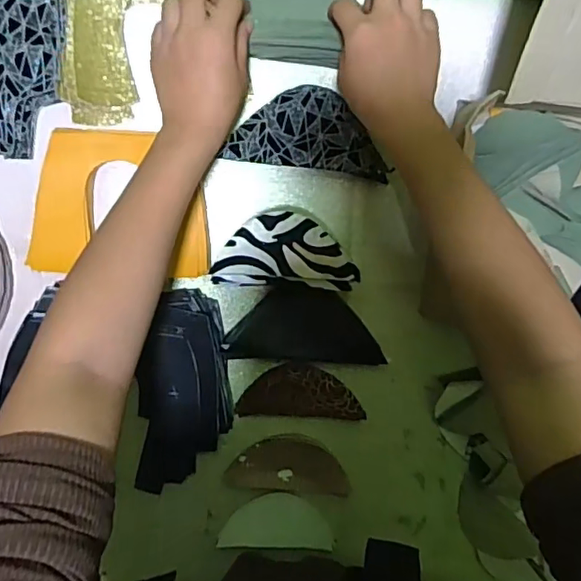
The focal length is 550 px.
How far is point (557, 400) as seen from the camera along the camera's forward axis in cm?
31.6

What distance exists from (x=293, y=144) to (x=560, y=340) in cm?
28.2

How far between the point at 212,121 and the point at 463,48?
0.271 metres

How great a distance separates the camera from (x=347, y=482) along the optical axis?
0.548 m

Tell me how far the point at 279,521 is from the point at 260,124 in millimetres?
376

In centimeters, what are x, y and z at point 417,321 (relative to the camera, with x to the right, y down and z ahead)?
(12.3, 3.0, 53.6)

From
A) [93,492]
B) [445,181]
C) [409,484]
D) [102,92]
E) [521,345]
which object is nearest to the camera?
[93,492]

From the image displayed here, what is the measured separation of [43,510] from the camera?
0.265m

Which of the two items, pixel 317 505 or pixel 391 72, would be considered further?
pixel 317 505

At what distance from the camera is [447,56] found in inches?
21.00

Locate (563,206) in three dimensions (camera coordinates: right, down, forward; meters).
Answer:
(0.245, -0.076, 0.494)

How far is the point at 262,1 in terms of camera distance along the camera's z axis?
461 millimetres

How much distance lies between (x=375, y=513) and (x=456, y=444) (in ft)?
0.347

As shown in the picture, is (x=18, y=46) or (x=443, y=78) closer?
(x=18, y=46)

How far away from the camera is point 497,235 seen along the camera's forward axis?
1.177ft

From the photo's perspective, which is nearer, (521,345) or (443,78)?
(521,345)

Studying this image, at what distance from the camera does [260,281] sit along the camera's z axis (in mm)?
462

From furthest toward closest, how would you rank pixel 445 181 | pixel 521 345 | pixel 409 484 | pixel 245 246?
pixel 409 484 → pixel 245 246 → pixel 445 181 → pixel 521 345

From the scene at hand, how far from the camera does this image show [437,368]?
53.4 cm

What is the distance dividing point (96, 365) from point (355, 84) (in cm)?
27.5

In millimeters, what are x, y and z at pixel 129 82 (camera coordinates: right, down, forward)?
(-147, -190, 504)

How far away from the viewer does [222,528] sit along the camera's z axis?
1.773 feet

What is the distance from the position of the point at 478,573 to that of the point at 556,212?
0.358m
